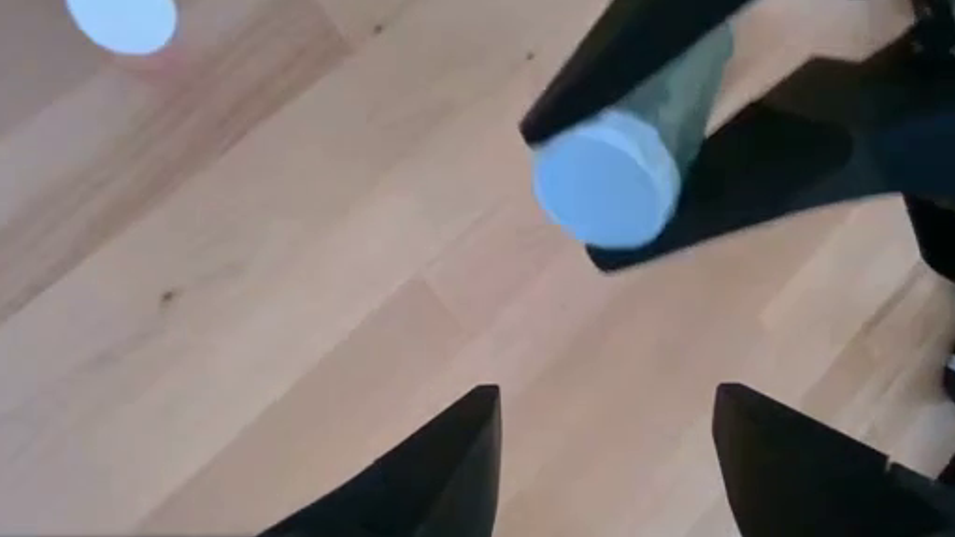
Q1. In the direction the gripper is pointing, how far off is the white cap seen at (600,178)?
A1. 0.7 inches

Q2. Give me the in-plane correction for aiming the gripper at the white cap seen at (600,178).
A2. 0.0 inches to the left, 1.6 inches up

